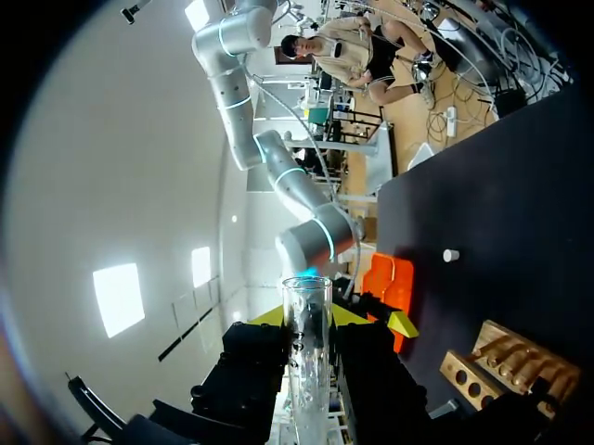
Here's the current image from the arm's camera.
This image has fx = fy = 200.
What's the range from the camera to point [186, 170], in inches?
Around 91 in.
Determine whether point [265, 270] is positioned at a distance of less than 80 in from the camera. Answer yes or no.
No.
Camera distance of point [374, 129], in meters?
Around 2.35 m.
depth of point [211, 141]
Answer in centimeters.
Around 298 cm.
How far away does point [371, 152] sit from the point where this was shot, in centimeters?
Around 226 cm.
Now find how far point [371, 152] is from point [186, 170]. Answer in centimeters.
Around 253 cm.
